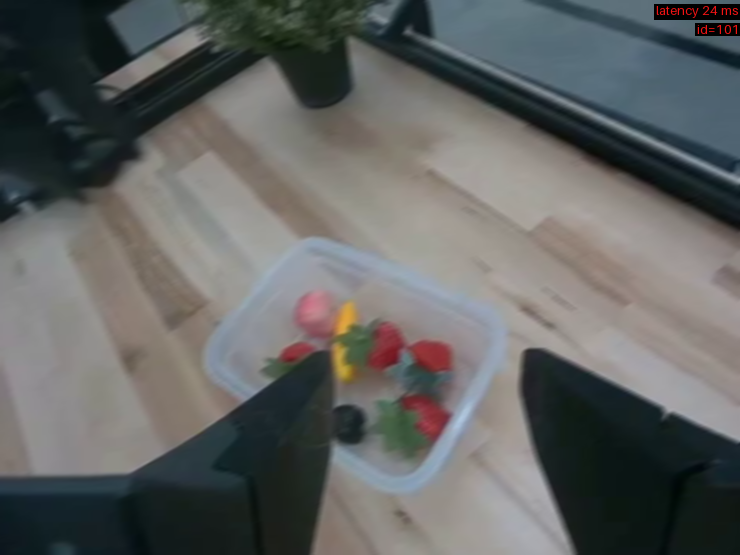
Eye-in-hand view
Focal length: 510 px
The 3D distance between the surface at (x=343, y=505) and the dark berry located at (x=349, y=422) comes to 4.9cm.
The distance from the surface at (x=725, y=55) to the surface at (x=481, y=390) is 209.0cm.
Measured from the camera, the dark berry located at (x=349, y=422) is 32.0cm away.
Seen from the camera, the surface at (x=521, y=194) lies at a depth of 41.7cm.
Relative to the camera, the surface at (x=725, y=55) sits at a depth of 176.2cm.
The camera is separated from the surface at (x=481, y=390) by 27.5cm.
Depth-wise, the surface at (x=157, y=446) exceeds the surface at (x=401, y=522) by 6.7cm.
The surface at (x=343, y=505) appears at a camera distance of 30.8cm.
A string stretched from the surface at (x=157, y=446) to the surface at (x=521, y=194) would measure 33.9cm.
